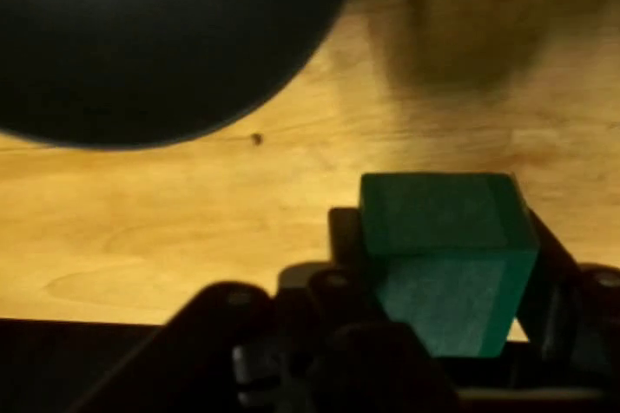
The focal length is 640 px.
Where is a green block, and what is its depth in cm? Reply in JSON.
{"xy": [448, 234], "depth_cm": 14.2}
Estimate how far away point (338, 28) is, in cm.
20.6
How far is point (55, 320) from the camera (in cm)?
38.4
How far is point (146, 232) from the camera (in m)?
0.306
